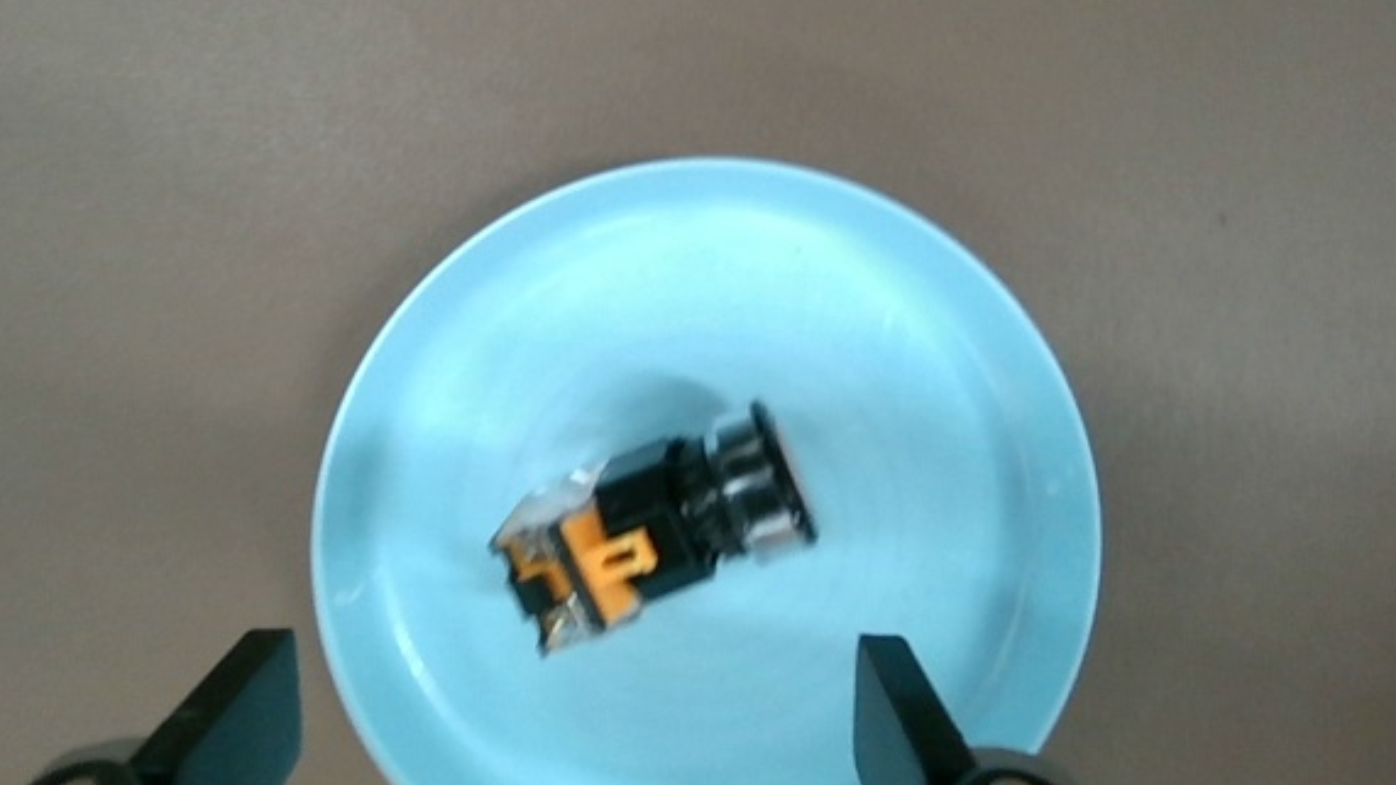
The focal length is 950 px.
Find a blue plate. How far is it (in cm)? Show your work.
Pixel: (663, 759)
Opposite edges: (374, 757), (1018, 308)
Apparent size = sqrt((1018 - 374)^2 + (757 - 308)^2) = 785 px
True size ≈ 18.7 cm
Depth = focal length * true size / apparent size = 950 * 18.7 / 785 = 22.6 cm
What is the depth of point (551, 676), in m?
0.241
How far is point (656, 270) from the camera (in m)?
0.231
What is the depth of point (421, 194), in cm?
23.5
